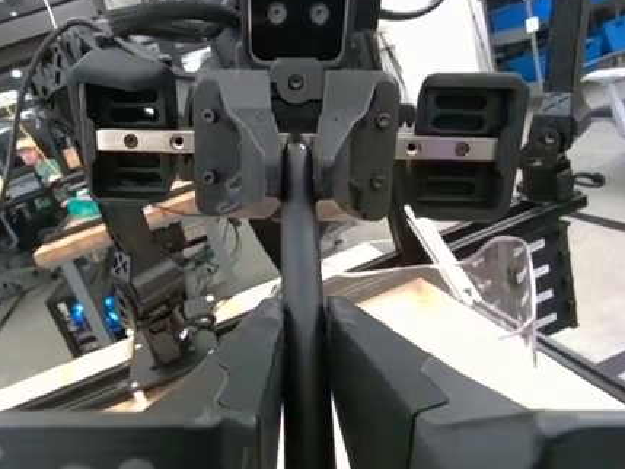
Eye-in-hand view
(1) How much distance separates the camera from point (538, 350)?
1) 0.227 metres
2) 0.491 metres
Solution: 2
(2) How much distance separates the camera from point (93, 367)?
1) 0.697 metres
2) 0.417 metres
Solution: 1
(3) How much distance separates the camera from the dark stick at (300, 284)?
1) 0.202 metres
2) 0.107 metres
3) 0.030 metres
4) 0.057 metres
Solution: 2
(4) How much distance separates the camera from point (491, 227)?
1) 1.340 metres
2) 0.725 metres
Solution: 2
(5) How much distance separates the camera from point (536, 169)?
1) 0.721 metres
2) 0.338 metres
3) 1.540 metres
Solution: 1
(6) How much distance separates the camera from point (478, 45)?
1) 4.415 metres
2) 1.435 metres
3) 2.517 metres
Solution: 1
